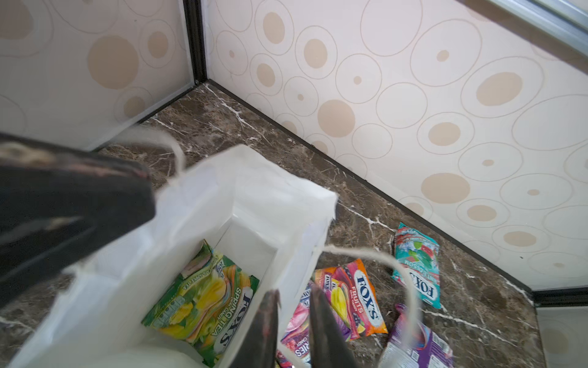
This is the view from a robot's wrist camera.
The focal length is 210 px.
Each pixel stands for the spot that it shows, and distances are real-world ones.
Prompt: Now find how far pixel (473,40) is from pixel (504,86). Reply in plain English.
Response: The direct distance between pixel (504,86) and pixel (473,40) works out to 0.096 meters.

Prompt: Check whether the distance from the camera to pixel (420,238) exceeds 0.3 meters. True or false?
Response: True.

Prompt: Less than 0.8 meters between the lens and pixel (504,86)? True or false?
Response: True.

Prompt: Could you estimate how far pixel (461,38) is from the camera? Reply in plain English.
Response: From the look of it, pixel (461,38) is 0.345 meters from the camera.

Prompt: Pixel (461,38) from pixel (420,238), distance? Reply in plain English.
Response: The estimated distance from pixel (420,238) to pixel (461,38) is 0.392 meters.

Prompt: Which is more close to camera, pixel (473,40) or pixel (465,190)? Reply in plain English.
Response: For pixel (473,40) versus pixel (465,190), closer to the camera is pixel (473,40).

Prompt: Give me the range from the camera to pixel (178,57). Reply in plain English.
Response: From where the picture was taken, pixel (178,57) is about 0.572 meters away.

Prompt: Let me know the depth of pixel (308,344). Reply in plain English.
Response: In this image, the depth of pixel (308,344) is roughly 0.337 meters.

